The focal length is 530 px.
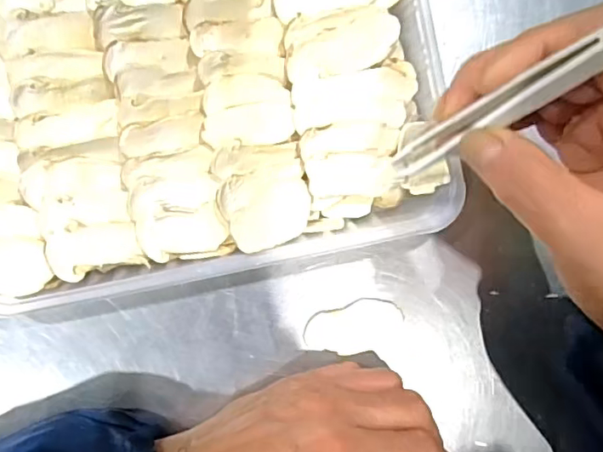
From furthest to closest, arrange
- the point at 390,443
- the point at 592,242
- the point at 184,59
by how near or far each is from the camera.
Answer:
the point at 184,59 → the point at 390,443 → the point at 592,242

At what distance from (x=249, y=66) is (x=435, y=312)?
0.153 m

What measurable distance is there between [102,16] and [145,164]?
0.065 meters

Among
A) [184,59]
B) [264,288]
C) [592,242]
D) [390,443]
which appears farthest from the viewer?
[264,288]

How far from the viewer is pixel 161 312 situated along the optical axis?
265mm

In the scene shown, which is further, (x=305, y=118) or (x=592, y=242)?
(x=305, y=118)

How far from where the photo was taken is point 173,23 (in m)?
0.242

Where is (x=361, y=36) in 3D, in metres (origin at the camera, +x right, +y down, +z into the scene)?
(0.026, -0.086, 0.253)

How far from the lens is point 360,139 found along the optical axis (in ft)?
0.835

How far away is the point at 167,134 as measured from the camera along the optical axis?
237mm

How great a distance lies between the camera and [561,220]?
18.0 cm

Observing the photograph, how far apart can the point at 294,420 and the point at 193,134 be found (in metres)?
0.133

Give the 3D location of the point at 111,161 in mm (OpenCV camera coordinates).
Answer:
(-87, -29, 238)

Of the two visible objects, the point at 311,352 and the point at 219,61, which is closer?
the point at 219,61

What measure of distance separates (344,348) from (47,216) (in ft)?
0.517

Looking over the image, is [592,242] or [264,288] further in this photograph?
[264,288]

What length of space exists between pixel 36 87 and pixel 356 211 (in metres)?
0.158

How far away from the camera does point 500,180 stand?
0.192 m

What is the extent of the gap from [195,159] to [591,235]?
0.514 ft

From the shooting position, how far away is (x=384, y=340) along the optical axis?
0.915ft

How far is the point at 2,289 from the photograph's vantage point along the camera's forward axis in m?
0.230

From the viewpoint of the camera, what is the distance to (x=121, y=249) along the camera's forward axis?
0.236 meters

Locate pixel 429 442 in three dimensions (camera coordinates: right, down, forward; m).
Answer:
(0.054, 0.093, 0.230)
